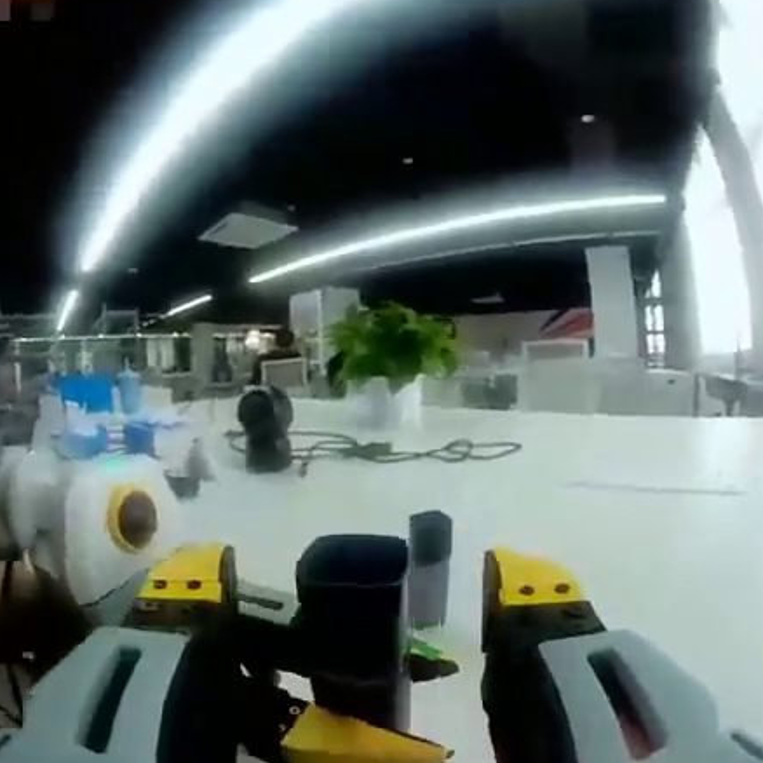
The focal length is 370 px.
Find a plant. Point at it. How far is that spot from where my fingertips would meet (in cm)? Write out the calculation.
Where the fingertips would meet: pixel (404, 525), depth ~ 12.8 cm
Plant: pixel (398, 344), depth ~ 85.5 cm
Forward = object depth - fingertip depth = 85.5 - 12.8 = 72.7 cm
Right of the fingertips ~ 4.4 cm
Down from the fingertips ~ -12.9 cm
Total distance = sqrt(forward**2 + right**2 + down**2) = sqrt(72.7**2 + 4.4**2 + (-12.9)**2) = 74.0 cm
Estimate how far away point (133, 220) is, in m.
2.913
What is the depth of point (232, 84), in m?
1.560
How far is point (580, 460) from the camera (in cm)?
52.0
